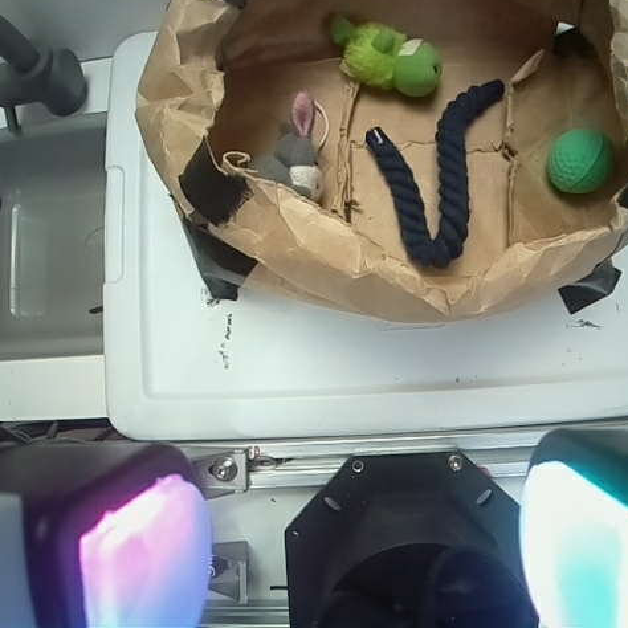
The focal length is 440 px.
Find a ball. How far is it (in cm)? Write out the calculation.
Position in the image: (582, 159)
Edge pixels: (547, 161), (614, 161)
Apparent span = 614 - 547 = 67 px
Real span ≈ 3.8 cm
Depth = focal length * real span / apparent span = 440 * 3.8 / 67 = 25.0 cm
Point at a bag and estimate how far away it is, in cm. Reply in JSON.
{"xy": [346, 264], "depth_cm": 16.8}
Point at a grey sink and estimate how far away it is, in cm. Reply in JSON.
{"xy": [27, 257], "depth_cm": 32.3}
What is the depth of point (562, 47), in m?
0.281
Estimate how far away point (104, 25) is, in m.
0.295
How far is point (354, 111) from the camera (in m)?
0.289
